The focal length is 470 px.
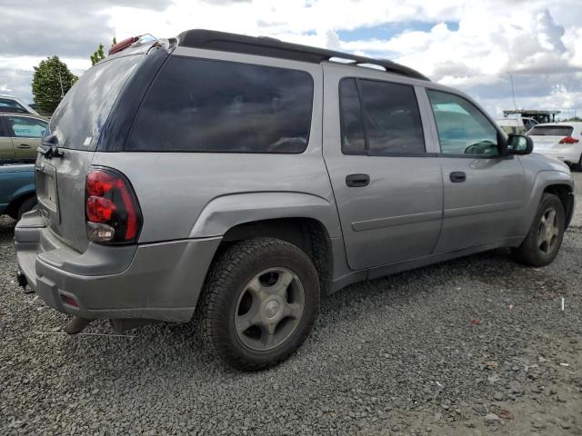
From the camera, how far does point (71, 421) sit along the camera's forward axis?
2.29 m

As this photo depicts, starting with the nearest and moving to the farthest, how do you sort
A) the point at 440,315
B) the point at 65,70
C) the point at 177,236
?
the point at 177,236, the point at 440,315, the point at 65,70

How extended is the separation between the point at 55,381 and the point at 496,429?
7.62 feet

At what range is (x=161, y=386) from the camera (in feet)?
8.54

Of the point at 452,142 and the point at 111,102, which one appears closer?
the point at 111,102

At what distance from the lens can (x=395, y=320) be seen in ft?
11.3

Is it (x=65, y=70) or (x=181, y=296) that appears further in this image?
(x=65, y=70)

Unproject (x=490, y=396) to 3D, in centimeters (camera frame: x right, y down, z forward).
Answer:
(106, 95, 252)

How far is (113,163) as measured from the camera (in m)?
2.20

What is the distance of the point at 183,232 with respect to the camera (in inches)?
91.2

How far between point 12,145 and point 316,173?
20.1 ft

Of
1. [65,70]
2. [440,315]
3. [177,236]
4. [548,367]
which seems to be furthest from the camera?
[65,70]

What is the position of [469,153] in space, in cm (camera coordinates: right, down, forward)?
(147, -53, 391)

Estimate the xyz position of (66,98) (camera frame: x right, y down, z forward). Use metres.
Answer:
(-1.48, -0.79, 3.13)

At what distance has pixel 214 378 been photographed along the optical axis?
106 inches

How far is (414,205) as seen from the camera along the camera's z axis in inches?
133

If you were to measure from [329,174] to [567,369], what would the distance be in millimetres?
1814

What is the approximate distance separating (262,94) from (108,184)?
1036 millimetres

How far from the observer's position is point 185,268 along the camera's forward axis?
237cm

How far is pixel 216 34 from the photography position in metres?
2.62

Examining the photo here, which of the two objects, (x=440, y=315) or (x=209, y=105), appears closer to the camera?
(x=209, y=105)

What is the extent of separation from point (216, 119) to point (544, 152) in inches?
570

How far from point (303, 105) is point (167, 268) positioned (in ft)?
4.25
